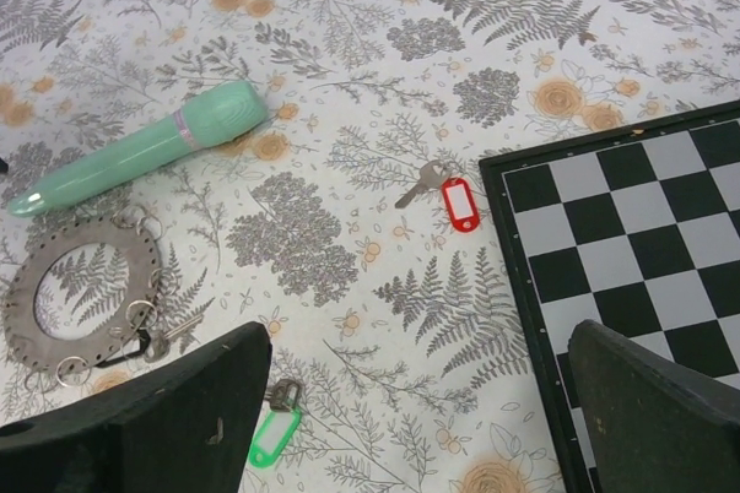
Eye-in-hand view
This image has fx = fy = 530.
**Question:** The direction from the green tag at (x=277, y=427) to the red tag at (x=458, y=199) in the image: down or up?
**Answer:** up

**Question:** In the picture, would the red tag at (x=458, y=199) be moved right or left to get to the green tag at (x=277, y=427)?
**Answer:** left

**Question:** If the gripper were moved 30 mm forward, would its fingertips pass beyond the green tag at (x=277, y=427)? Write 1 for yes and 0 for no.
**Answer:** 0

